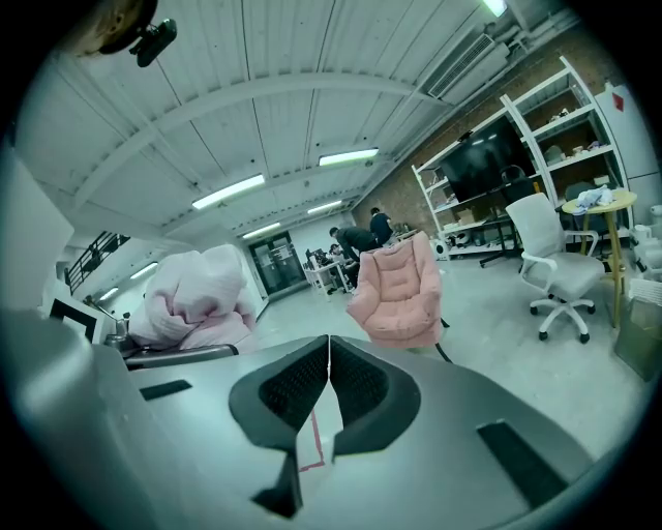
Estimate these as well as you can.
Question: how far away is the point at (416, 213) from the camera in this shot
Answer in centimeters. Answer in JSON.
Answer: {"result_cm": 367.1}

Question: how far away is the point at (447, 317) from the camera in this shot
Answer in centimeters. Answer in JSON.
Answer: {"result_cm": 129.5}

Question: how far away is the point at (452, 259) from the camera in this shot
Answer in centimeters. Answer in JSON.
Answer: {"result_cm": 278.3}

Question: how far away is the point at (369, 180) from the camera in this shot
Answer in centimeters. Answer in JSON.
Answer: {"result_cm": 487.5}

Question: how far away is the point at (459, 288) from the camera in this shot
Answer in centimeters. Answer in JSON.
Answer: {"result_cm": 167.9}

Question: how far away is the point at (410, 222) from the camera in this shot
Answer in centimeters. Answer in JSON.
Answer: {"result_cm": 398.2}

